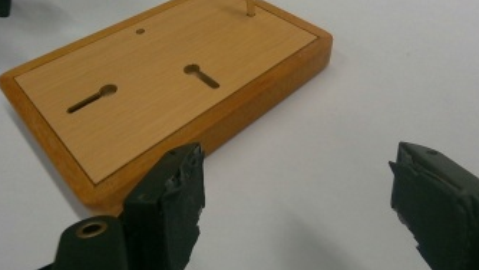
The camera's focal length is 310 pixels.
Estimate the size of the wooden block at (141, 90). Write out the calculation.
True span ≈ 16.6 cm
Endpoints: (46, 152), (272, 6)
Span in the image = √((272 - 46)² + (152 - 6)²) = 269 px
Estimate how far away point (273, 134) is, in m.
0.179
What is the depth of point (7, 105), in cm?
19.8
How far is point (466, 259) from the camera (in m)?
0.069
